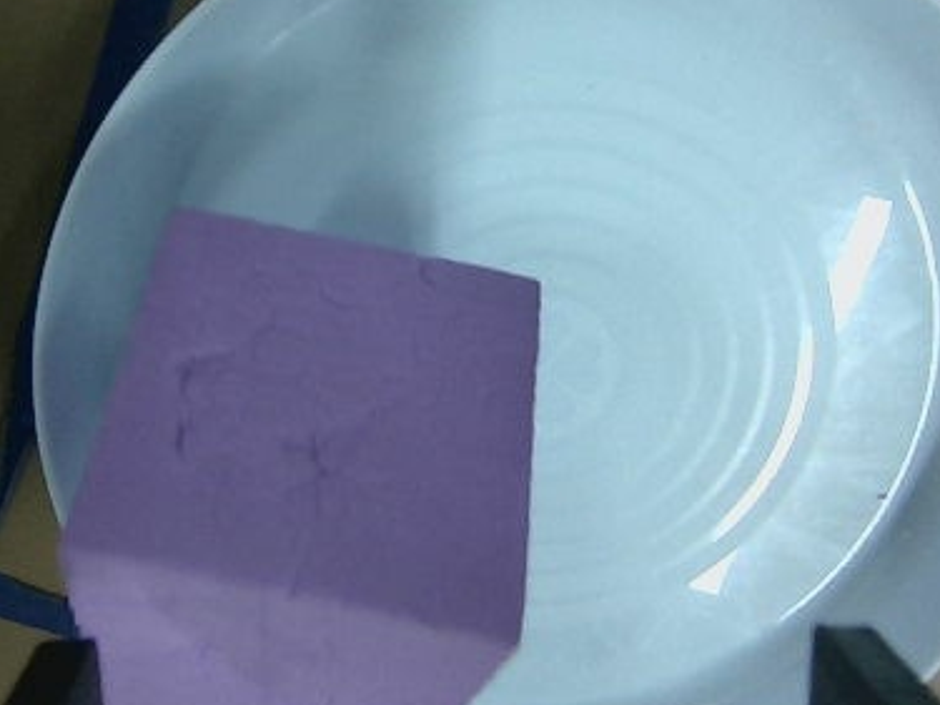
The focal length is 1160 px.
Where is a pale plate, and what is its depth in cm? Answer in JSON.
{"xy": [647, 89], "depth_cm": 22.2}
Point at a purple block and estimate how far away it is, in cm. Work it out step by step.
Position in the image: (297, 540)
Edges: (93, 454), (526, 541)
Apparent size = √((526 - 93)² + (541 - 454)²) = 442 px
True size ≈ 6.0 cm
Distance = focal length × true size / apparent size = 1160 × 6.0 / 442 = 15.7 cm
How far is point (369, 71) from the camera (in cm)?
22.0
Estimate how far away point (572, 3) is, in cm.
21.8
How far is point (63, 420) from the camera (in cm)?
22.3
